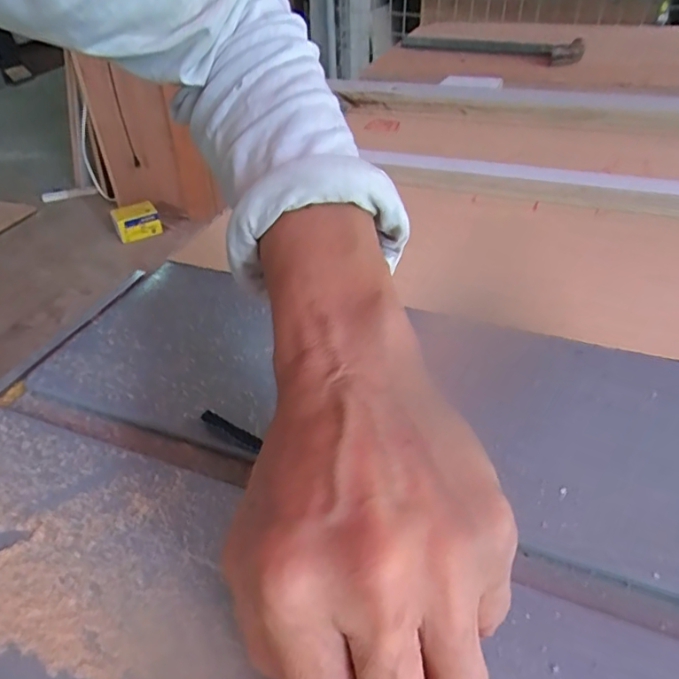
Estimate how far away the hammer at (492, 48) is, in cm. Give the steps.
Edge pixels: (401, 47), (584, 50)
Actual size across the line of sight ~ 29.4 cm
Size in pixels = sqrt((584 - 401)**2 + (50 - 47)**2) = 183 px
Focal length ~ 550 px
Distance from the camera = focal length * actual size / size in pixels = 550 * 29.4 / 183 = 88.4 cm
